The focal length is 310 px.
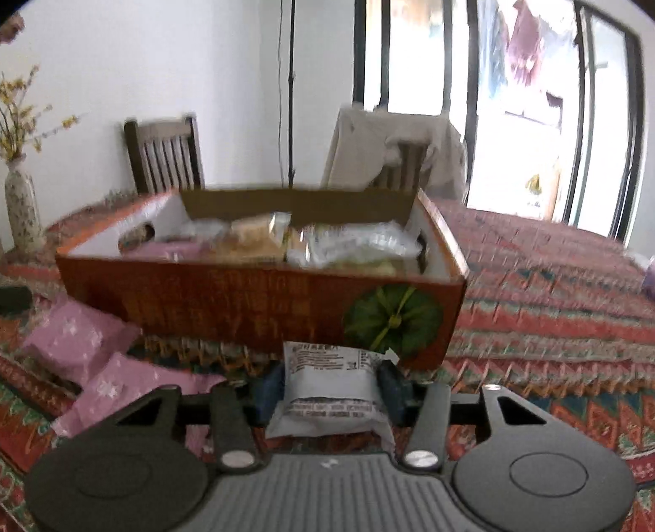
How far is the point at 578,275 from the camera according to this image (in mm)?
328

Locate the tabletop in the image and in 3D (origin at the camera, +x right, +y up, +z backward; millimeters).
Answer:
(553,293), at (255, -25, -284)

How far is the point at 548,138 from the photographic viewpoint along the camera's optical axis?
2.844m

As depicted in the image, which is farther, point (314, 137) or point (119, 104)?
point (314, 137)

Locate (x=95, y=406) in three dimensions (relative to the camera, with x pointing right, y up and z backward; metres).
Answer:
(-0.115, -0.066, -0.111)

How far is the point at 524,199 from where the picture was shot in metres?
3.168

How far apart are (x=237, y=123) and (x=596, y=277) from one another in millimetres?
1691

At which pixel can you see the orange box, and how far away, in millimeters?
[255, 301], 180 millimeters

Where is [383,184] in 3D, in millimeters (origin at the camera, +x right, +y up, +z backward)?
(213, 314, -1154)

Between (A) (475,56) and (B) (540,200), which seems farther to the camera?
(B) (540,200)

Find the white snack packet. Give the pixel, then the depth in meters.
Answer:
[330,390], 0.115 meters

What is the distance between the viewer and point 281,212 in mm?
389

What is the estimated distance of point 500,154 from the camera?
9.715ft

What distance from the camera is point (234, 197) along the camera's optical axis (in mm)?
391

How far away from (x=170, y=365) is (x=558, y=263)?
48.1 cm

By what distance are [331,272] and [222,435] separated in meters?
0.114

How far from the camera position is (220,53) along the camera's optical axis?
3.941ft

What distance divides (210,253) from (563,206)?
2515mm

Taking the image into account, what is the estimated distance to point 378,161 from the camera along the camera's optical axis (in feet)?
3.653

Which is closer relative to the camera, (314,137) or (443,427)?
(443,427)
